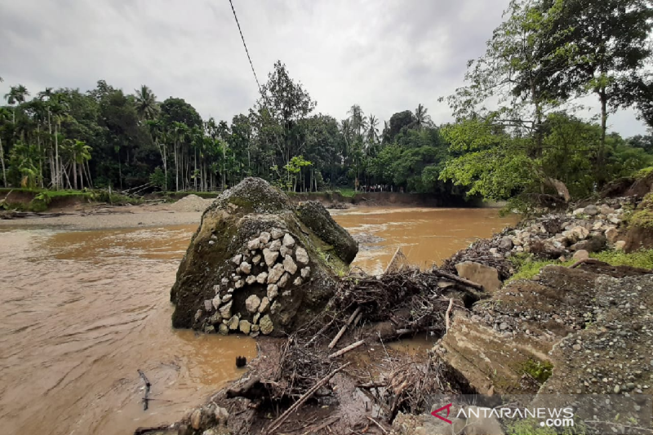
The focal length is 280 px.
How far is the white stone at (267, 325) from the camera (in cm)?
472.7
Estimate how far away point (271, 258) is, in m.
4.977
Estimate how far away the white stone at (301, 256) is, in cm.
505.1
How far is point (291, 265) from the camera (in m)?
4.926
